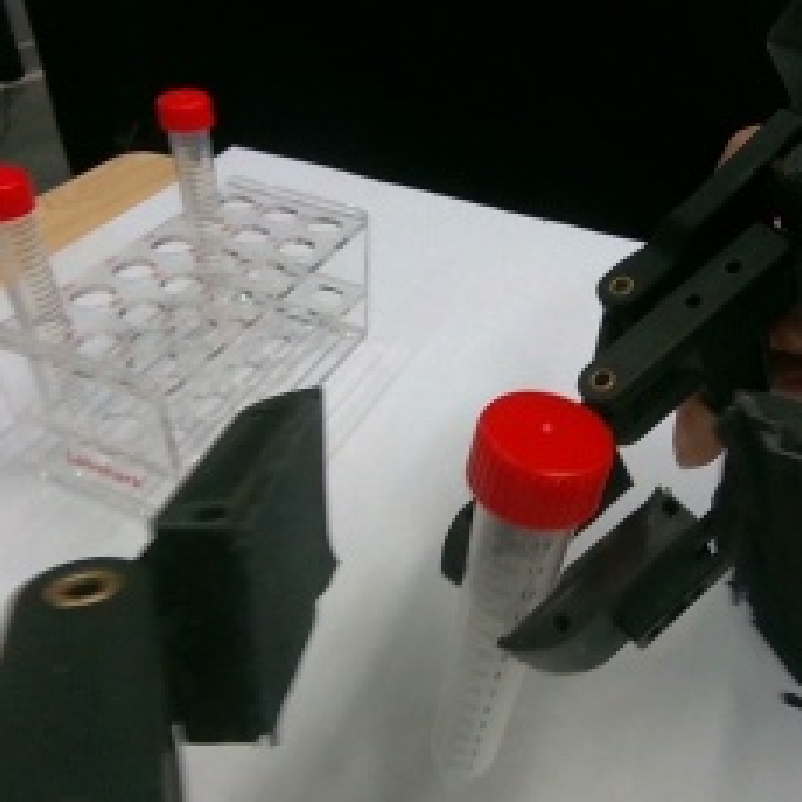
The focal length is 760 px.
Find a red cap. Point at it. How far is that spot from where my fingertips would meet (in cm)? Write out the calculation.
Where the fingertips would meet: at (519, 472), depth ≈ 11.4 cm
Red cap: at (541, 464), depth ≈ 11.0 cm
Ahead = object depth - fingertip depth = 11.0 - 11.4 = -0.4 cm
Right of the fingertips ≈ 0.3 cm
Down from the fingertips ≈ -0.1 cm
Straight-line distance = √(ahead² + right² + down²) = √((-0.4)² + 0.3² + (-0.1)²) = 0.5 cm
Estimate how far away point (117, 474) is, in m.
0.305
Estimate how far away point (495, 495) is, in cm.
11.2
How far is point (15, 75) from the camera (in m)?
2.275
